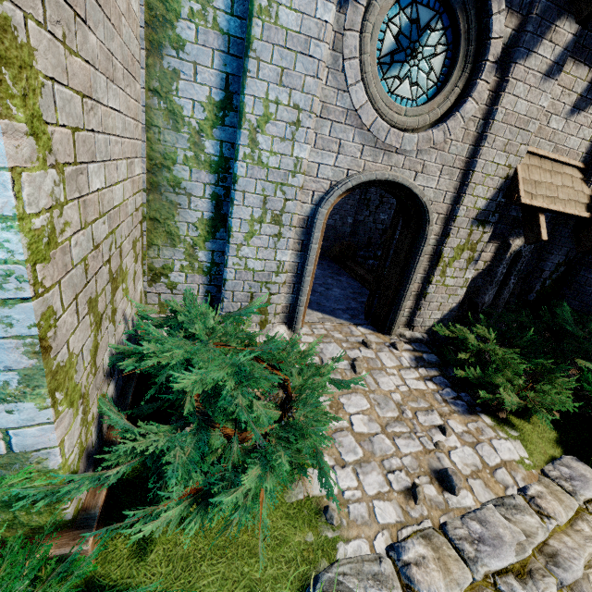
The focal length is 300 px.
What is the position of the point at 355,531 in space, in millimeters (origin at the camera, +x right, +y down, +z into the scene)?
(574, 2265, 2848)

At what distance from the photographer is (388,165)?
15.0 feet

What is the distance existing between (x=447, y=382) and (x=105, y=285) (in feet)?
17.2

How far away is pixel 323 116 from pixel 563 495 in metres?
5.79

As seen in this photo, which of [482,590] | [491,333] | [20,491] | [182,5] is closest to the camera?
[20,491]

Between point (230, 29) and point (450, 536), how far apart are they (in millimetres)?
6034

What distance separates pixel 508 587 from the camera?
2.86 m

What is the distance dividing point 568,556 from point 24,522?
508cm

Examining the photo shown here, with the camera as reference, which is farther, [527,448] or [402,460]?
[527,448]

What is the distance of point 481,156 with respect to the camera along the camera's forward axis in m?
4.84

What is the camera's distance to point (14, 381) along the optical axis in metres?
1.49

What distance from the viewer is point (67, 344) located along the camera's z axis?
1.74 m

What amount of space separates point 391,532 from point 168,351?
279cm

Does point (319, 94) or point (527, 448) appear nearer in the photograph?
point (319, 94)

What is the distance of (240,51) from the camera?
140 inches

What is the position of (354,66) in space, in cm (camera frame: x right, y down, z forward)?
(76, -298, 384)

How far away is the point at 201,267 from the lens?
4.53 metres

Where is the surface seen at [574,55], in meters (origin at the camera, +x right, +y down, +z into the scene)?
(4.50, -3.89, 4.78)

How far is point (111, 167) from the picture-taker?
2.43m

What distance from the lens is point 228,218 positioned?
427cm

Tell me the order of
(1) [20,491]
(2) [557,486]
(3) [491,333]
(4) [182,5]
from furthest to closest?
(3) [491,333] → (2) [557,486] → (4) [182,5] → (1) [20,491]

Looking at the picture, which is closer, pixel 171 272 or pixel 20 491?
pixel 20 491

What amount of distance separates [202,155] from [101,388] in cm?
302
